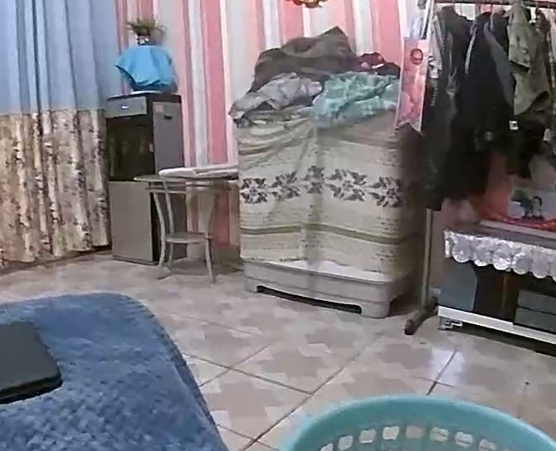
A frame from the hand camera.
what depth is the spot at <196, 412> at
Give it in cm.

It's 40.1 cm away.

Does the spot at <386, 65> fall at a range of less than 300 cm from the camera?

yes

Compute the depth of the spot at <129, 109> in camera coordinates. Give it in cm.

It's about 290.4 cm away.

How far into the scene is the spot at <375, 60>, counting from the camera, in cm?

Somewhere near 227.3 cm.

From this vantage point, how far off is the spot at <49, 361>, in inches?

Its depth is about 17.1 in.

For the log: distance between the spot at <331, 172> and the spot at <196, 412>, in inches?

About 70.8 in.

